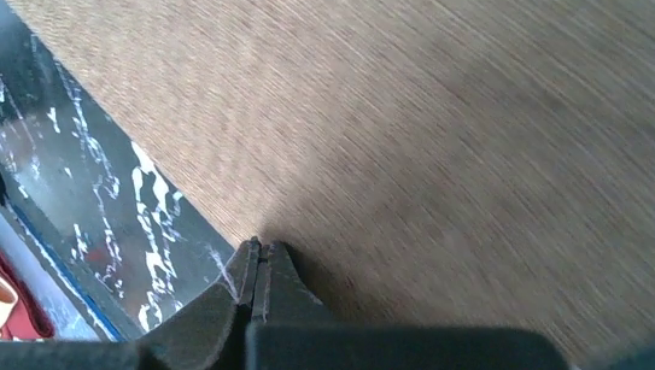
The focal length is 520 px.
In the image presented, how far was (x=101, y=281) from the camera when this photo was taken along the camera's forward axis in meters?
0.321

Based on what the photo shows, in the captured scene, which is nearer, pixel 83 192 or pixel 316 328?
pixel 316 328

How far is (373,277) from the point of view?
125mm

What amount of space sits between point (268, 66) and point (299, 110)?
0.012 meters

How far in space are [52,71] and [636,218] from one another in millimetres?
209

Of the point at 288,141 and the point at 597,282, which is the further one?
the point at 288,141

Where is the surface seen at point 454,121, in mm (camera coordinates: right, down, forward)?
(21, -11, 89)

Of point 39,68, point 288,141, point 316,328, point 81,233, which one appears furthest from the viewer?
point 81,233

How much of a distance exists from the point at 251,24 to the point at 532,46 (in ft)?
0.190

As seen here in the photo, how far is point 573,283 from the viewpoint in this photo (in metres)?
0.090

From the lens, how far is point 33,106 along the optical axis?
0.245 metres

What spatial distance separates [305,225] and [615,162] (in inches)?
2.93

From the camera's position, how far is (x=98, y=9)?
5.88 inches

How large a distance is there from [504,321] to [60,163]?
9.26 inches

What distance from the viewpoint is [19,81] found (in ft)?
0.790

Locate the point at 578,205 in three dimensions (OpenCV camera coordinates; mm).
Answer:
(38, 3, 82)

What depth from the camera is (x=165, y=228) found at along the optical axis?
0.670ft

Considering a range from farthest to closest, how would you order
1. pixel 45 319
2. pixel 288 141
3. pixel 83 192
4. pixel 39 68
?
pixel 45 319 → pixel 83 192 → pixel 39 68 → pixel 288 141

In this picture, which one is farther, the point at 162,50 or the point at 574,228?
the point at 162,50

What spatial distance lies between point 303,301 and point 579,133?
5.4cm

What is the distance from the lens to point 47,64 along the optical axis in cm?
20.4

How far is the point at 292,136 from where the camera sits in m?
0.118

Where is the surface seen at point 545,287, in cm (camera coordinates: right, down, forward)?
(3.8, 1.8, 9.4)
